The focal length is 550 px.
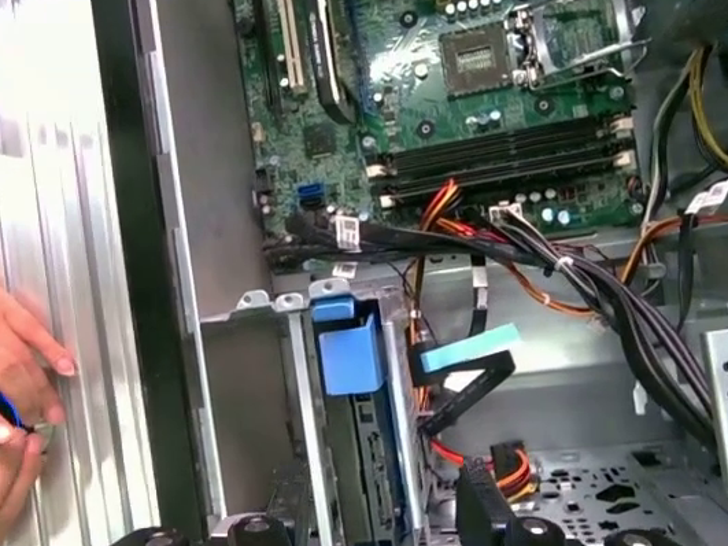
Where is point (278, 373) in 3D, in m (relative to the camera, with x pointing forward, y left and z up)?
(0.374, 0.059, -0.069)

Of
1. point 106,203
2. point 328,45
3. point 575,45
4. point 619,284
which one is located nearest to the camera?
point 619,284

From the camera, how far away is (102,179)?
418 millimetres

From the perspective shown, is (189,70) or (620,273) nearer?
(189,70)

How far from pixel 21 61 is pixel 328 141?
10.93 inches

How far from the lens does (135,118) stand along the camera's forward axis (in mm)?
222

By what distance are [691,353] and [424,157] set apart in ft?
0.611

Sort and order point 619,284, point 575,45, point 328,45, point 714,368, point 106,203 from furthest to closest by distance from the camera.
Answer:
point 106,203 → point 575,45 → point 328,45 → point 619,284 → point 714,368

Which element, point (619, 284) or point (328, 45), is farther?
point (328, 45)

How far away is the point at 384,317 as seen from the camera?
23.5cm

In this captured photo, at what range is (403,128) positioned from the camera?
0.357 m

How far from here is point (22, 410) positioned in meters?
0.393

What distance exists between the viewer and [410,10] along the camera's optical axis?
1.163 feet

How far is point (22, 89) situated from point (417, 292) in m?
0.369

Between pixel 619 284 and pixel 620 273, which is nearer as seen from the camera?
pixel 619 284

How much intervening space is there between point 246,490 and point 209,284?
11.1 cm

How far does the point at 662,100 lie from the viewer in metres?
0.336

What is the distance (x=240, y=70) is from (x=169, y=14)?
102 millimetres

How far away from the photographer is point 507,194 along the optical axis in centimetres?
34.3

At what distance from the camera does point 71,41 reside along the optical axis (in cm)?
42.4

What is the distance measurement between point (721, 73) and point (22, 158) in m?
0.505

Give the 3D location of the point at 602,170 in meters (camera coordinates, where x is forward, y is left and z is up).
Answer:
(0.334, -0.146, 0.062)

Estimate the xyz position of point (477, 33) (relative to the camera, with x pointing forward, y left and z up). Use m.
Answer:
(0.346, -0.072, 0.152)
